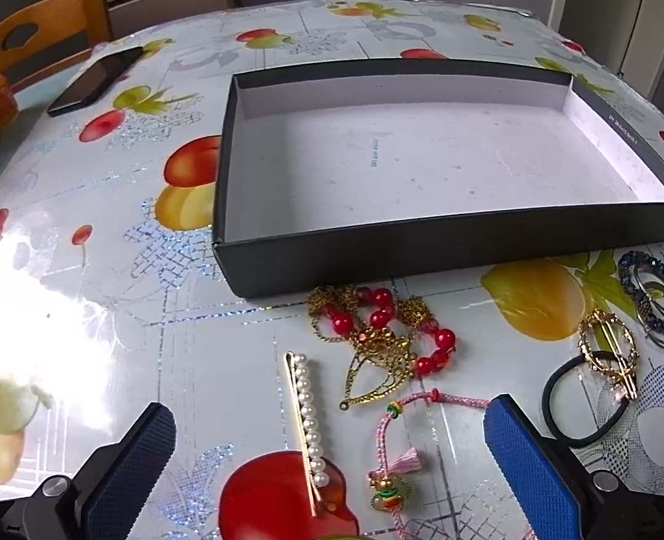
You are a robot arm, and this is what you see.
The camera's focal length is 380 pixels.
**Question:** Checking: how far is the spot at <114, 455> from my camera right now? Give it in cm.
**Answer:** 7.3

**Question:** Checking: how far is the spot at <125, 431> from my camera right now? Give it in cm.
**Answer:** 13.8

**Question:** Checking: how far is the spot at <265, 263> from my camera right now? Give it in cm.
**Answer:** 15.6

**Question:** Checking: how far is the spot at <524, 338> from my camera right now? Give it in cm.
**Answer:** 15.9

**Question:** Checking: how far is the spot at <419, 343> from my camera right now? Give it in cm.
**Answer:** 16.0

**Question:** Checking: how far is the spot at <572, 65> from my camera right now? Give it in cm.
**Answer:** 38.3

